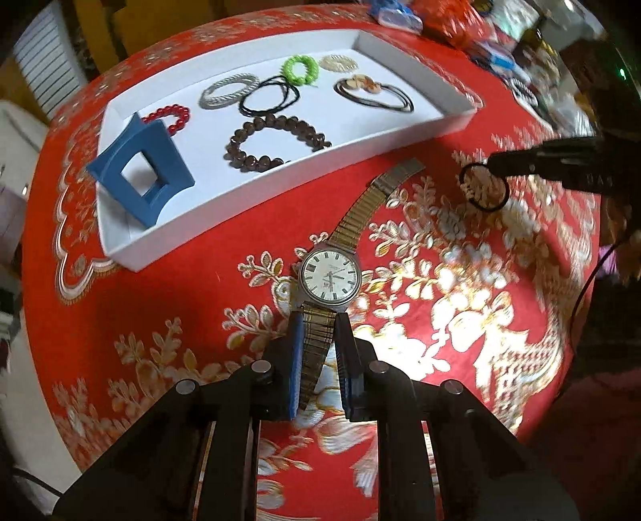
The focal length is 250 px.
is pixel (402,408) more distant from the lens than pixel (516,273)
Return JSON. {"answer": false}
Does pixel (457,211) appear deeper in the image than pixel (198,357)? Return JSON. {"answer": true}
pixel (321,122) vs pixel (380,252), which is further away
Return JSON. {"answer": "pixel (321,122)"}
If you stretched a string from pixel (198,357) straight to pixel (516,273), how long would it be in centimeters? Return JSON. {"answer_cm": 24}
How far back from the lens is pixel (517,328) in centimeters? Return JSON. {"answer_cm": 14}
